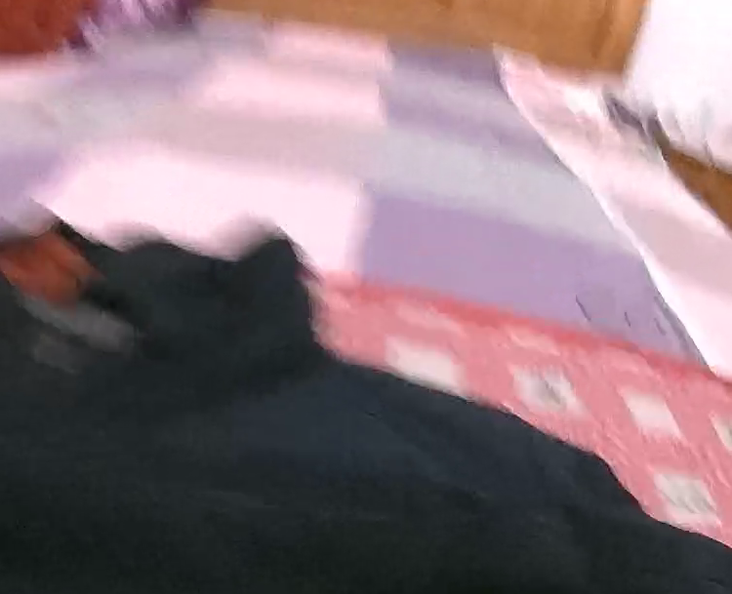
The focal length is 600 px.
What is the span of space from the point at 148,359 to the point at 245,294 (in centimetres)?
5.8

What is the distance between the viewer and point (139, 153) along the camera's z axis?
635 millimetres

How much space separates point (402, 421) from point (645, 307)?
1.246ft

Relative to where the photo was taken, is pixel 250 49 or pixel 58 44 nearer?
pixel 58 44

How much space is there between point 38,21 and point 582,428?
1337 mm

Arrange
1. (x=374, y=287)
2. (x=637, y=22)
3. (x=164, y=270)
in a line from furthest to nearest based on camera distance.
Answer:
(x=637, y=22) > (x=374, y=287) > (x=164, y=270)

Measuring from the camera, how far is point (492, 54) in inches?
65.65

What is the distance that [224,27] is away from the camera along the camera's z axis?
62.67 inches

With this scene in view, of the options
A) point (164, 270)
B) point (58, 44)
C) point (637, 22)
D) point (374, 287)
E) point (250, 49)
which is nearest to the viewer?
point (164, 270)

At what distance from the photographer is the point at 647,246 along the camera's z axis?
0.707 m

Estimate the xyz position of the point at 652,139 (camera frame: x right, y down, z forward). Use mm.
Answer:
(737, -459, 1449)

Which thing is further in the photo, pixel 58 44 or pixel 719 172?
pixel 719 172

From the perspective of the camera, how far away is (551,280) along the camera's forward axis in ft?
1.747

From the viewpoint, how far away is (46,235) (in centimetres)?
34.3

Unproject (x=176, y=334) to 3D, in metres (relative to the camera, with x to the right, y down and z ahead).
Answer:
(-0.090, 0.014, 0.276)

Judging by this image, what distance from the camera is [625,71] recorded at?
5.441 ft

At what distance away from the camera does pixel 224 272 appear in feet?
1.014

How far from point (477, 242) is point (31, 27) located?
1138 millimetres

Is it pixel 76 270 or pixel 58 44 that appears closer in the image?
pixel 76 270

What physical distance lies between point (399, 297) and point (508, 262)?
150 mm

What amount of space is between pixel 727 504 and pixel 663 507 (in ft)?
0.196

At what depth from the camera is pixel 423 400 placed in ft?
0.899

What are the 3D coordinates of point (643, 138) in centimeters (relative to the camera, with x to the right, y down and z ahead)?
(69.2, -44.8, 141.2)
